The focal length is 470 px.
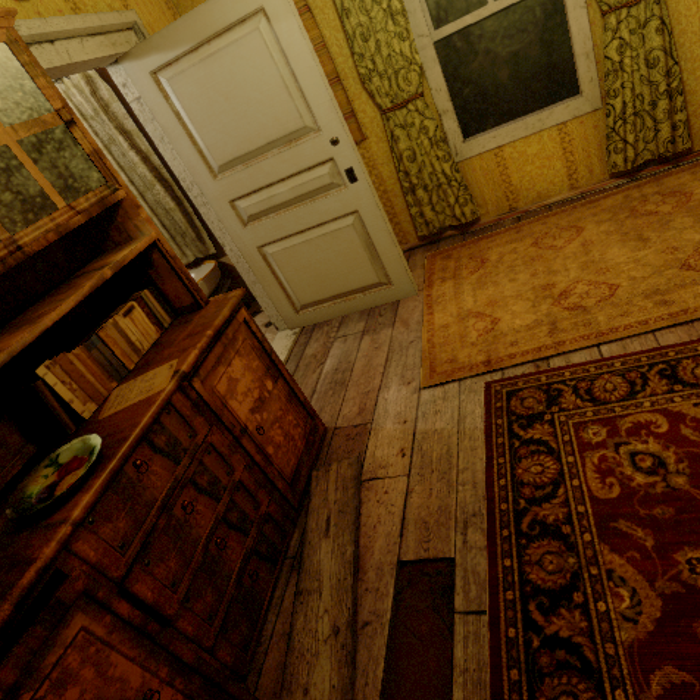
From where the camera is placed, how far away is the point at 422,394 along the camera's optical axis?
256 cm

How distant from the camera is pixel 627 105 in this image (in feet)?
9.73

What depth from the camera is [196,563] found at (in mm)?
1687

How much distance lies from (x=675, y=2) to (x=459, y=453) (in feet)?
10.0

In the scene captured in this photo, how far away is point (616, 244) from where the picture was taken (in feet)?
9.17

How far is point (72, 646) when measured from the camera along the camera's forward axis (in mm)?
1241

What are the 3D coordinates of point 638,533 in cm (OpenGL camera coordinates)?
(96, -60, -153)

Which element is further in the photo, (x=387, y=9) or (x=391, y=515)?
(x=387, y=9)

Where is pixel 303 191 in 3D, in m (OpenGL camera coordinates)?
(-0.30, 1.05, -3.08)

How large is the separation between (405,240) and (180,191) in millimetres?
2010

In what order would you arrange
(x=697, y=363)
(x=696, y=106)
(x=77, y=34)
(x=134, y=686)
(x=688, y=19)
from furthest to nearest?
1. (x=696, y=106)
2. (x=688, y=19)
3. (x=77, y=34)
4. (x=697, y=363)
5. (x=134, y=686)

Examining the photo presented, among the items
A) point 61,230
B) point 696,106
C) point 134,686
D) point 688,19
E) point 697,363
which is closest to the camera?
point 134,686

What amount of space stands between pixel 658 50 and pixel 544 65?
0.68 meters

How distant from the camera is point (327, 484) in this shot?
2307 mm

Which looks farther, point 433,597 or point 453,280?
point 453,280

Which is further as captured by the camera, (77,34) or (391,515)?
(77,34)

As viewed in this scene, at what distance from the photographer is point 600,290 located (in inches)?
100.0

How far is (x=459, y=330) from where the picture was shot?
2.84 meters

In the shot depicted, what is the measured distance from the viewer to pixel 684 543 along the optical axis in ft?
4.75

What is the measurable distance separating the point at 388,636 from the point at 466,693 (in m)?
0.32

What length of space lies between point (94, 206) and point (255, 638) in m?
1.76

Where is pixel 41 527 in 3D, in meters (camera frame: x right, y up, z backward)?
(-0.84, -0.48, -1.36)

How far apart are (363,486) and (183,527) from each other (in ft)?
2.82
